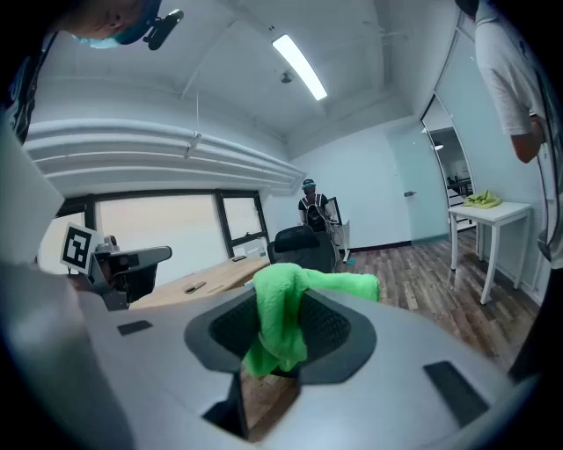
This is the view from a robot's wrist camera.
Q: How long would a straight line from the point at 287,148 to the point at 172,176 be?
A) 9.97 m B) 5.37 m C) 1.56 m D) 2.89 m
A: D
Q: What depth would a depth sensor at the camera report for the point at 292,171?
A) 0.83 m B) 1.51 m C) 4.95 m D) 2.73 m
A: D
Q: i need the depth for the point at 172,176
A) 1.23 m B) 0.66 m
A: A
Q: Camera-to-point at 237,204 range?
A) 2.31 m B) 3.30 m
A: A
